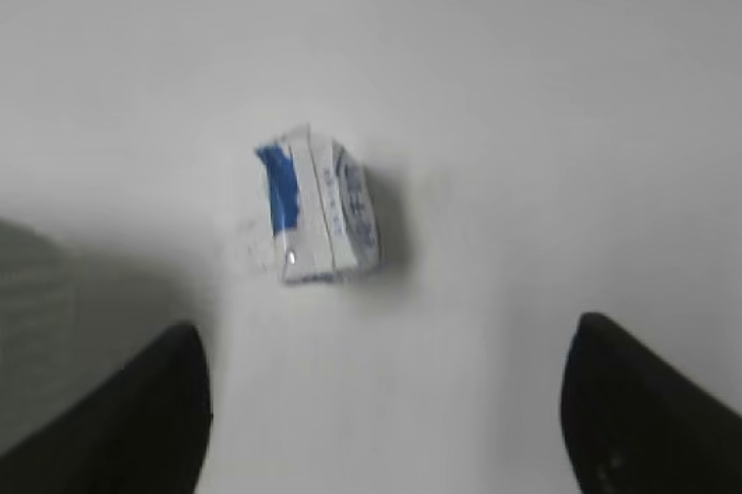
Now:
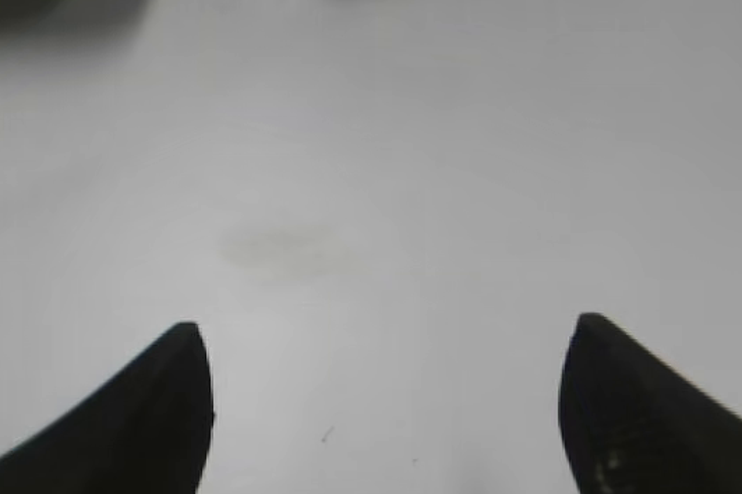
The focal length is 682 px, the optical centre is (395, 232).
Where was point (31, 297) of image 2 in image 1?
out of view
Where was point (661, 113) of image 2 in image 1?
hidden
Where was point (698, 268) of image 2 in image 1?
out of view
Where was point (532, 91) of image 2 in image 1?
[538, 428]
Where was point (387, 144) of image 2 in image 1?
[408, 477]
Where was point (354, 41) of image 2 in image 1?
[376, 367]
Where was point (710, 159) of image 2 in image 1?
out of view
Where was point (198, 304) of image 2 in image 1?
out of view
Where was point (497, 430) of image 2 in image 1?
out of view
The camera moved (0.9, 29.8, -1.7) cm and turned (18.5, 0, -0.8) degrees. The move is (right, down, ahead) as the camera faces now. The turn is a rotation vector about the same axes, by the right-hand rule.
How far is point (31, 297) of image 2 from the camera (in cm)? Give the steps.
In image 1: out of view, so can't triangulate
Depth ≈ 32.3 cm
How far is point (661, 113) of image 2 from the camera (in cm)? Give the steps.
In image 1: hidden, so can't triangulate
Depth ≈ 33.8 cm
